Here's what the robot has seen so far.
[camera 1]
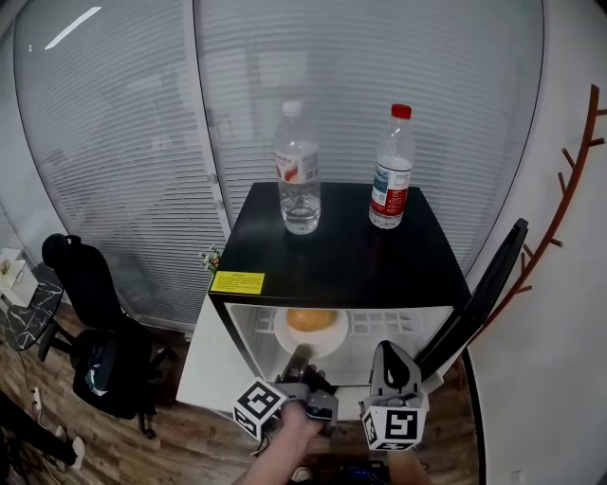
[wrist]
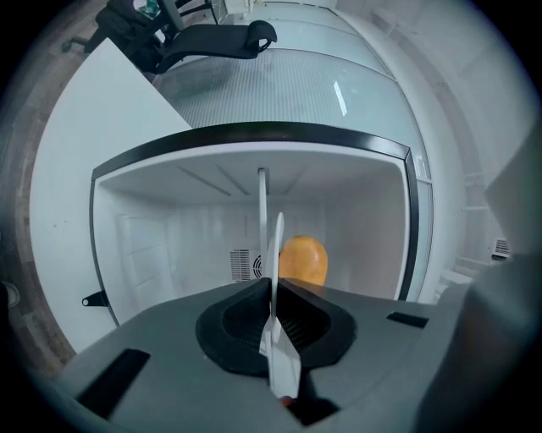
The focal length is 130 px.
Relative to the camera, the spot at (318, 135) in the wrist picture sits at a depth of 3.6 inches.
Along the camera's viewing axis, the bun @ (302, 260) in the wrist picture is 5.0 inches out.
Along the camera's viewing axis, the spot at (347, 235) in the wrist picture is 7.9 inches out.
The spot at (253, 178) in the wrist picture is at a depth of 5.9 inches.
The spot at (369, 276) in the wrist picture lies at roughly 5.6 inches from the camera.
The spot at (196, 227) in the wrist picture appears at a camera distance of 11.1 inches.
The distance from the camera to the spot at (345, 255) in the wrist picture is 8.1 inches.
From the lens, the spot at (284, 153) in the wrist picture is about 3.8 inches away.
